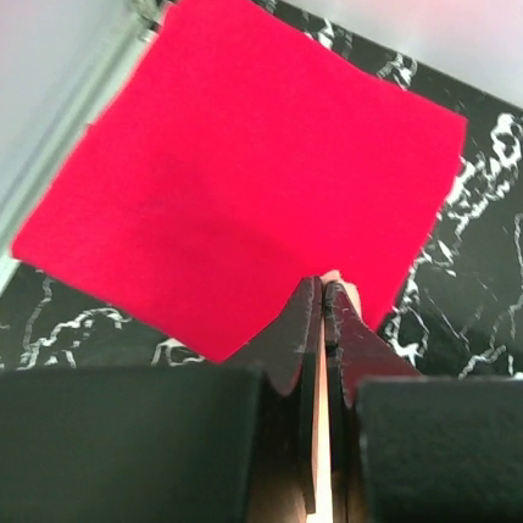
<question>need width of the cloth
In centimetres, please.</question>
<answer>21.8</answer>
<question>what is distance of the cloth to the camera
In centimetres, please.</question>
<answer>30.8</answer>
